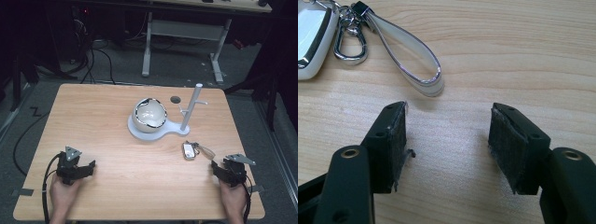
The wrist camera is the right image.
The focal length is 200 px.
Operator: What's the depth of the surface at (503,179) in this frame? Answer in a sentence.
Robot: The z-distance from the camera to the surface at (503,179) is 10.3 centimetres.
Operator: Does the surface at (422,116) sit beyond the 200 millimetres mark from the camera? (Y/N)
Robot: N
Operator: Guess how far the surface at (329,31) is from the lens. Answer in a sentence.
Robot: Relative to the camera, the surface at (329,31) sits at a depth of 12.7 centimetres.
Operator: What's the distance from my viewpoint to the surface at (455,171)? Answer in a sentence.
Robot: Seen from the camera, the surface at (455,171) lies at a depth of 10.3 centimetres.
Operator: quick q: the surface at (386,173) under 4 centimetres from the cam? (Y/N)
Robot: N
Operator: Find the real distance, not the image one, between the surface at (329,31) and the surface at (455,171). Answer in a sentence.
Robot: Measured point to point, the surface at (329,31) and the surface at (455,171) are 11.9 centimetres apart.
